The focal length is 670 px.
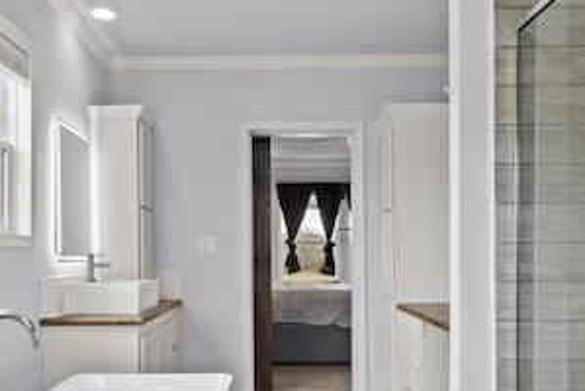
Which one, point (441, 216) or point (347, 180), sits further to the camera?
point (347, 180)

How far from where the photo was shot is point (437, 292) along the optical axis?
4106mm

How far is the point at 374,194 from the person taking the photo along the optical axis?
463cm

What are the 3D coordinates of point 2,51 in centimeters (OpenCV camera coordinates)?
(-121, -59, 282)

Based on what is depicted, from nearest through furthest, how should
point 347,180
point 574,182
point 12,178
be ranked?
point 574,182
point 12,178
point 347,180

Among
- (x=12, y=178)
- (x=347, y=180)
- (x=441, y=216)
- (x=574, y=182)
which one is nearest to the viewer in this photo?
(x=574, y=182)

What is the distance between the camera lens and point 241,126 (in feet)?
15.3

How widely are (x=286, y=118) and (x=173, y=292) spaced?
142cm

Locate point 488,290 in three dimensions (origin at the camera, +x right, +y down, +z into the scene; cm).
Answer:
(75, 37, 261)

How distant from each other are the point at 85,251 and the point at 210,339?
44.2 inches

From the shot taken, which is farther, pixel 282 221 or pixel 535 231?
pixel 282 221

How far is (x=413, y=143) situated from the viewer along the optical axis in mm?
4173

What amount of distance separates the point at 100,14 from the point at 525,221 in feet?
8.36

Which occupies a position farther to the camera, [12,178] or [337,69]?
[337,69]

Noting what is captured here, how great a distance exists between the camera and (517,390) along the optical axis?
2.57 metres

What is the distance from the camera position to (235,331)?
4.52m

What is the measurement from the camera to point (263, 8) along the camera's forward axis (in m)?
3.76

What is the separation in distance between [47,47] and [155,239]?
5.20 ft

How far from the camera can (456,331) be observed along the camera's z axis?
8.55ft

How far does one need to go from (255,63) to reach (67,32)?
1.34m

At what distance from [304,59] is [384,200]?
3.61ft

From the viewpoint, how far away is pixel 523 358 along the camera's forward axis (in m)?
2.55

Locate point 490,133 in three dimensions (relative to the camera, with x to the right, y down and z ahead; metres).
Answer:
(0.76, -0.23, 2.66)
